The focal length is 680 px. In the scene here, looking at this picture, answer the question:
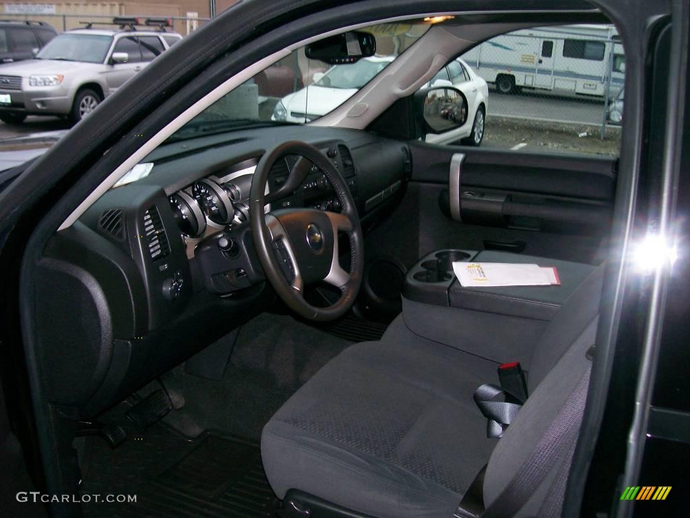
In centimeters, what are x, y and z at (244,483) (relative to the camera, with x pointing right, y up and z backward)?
(-33, -74, -224)

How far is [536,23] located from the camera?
2439 millimetres

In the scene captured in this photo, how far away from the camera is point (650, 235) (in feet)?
2.94

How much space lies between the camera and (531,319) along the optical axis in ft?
6.95

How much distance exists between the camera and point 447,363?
6.89ft

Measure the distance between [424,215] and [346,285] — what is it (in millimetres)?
1287

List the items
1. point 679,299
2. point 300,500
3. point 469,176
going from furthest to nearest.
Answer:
point 469,176 > point 300,500 > point 679,299

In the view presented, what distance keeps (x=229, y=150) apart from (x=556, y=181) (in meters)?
1.48

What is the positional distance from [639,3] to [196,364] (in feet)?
7.35

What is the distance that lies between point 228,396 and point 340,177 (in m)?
1.08

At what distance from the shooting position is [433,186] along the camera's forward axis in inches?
130

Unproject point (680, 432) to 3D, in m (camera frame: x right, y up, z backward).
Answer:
(0.44, -0.23, -0.90)

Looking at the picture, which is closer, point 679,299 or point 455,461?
point 679,299

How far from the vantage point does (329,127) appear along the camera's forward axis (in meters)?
3.19

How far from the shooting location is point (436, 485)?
152cm

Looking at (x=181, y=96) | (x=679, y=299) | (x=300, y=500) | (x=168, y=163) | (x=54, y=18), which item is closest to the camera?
(x=679, y=299)

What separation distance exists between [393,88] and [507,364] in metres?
1.66

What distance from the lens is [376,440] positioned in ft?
5.42

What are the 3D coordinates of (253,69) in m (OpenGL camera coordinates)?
(-0.19, 0.39, -1.39)

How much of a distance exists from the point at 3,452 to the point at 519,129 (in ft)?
11.7

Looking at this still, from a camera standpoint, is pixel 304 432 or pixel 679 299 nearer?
pixel 679 299

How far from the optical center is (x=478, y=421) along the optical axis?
1825 mm

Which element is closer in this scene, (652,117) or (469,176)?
(652,117)
